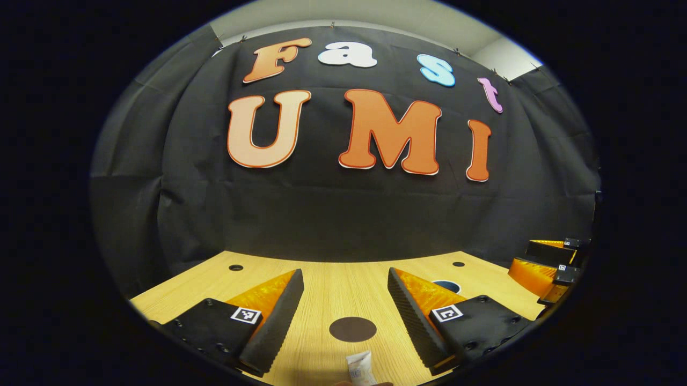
- camera to point (x=334, y=290) longer than camera to point (x=240, y=116)?
Options: Yes | No
- No
- Depth of point (x=341, y=210) from the viewer?
Options: 14 inches | 24 inches
- 24 inches
- Would point (x=439, y=126) be more than 45 inches from the camera in this shot?
Options: Yes | No
- No
